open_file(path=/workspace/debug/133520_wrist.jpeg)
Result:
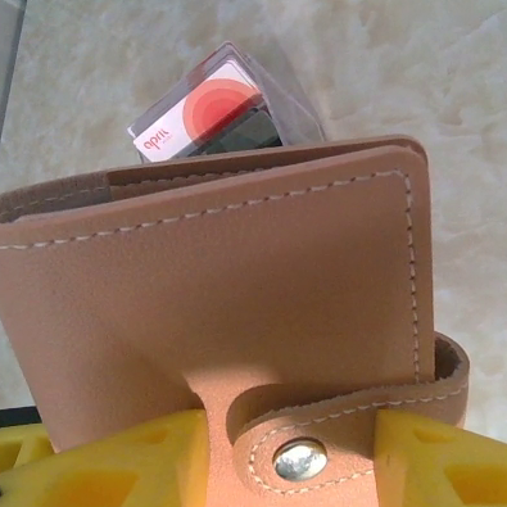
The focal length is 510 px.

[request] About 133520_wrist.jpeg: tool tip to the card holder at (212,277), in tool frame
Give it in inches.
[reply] left by 0.5 inches; up by 1.4 inches; back by 0.2 inches
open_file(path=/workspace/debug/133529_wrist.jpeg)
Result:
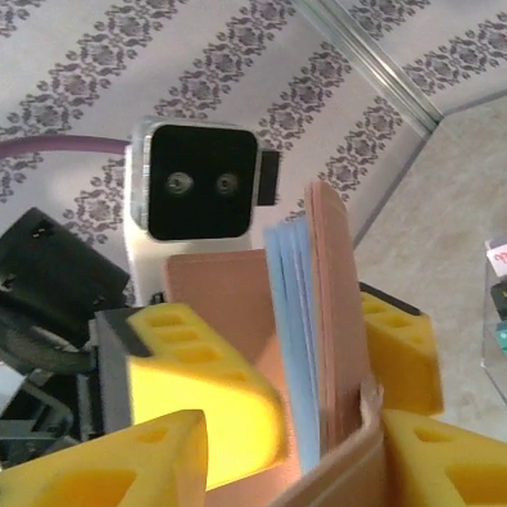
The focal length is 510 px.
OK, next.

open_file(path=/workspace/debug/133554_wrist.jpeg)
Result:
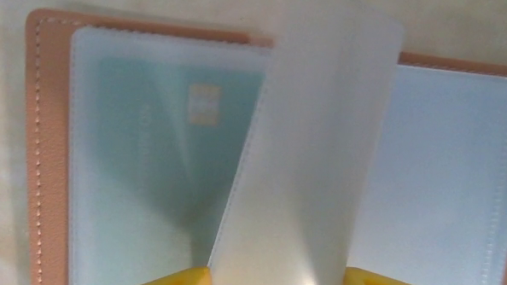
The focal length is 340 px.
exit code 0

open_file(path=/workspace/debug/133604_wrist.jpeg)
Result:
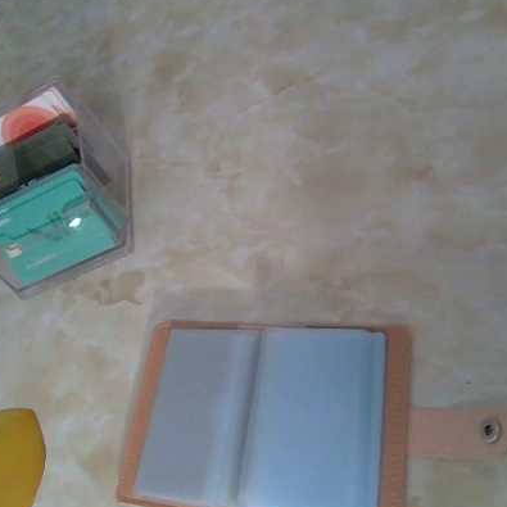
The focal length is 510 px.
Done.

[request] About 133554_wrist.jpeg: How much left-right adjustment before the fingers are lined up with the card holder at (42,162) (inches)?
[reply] left by 2.7 inches
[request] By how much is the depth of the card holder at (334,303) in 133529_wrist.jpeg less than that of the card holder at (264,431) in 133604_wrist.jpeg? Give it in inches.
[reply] 6.3 inches
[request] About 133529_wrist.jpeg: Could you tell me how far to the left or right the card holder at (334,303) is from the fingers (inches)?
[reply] right by 0.3 inches
